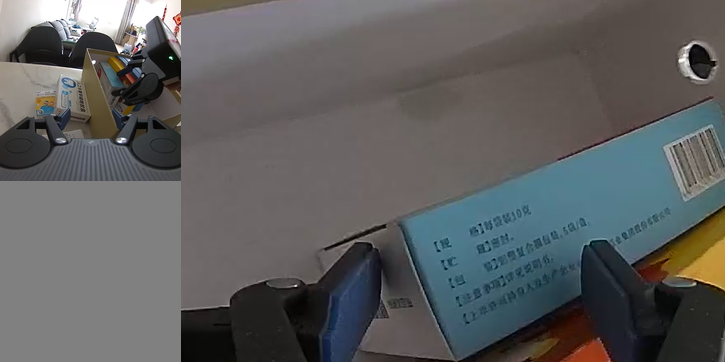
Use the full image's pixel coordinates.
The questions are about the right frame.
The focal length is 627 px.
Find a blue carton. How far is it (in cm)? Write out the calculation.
Position in the image: (561, 226)
Endpoints: (522, 175), (570, 300)
Apparent size = √((570 − 522)² + (300 − 175)²) = 134 px
Actual size ≈ 3.3 cm
Depth = focal length × actual size ÷ apparent size = 627 × 3.3 ÷ 134 = 15.4 cm
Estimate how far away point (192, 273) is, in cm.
18.5
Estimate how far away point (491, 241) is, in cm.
14.2
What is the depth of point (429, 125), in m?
0.249
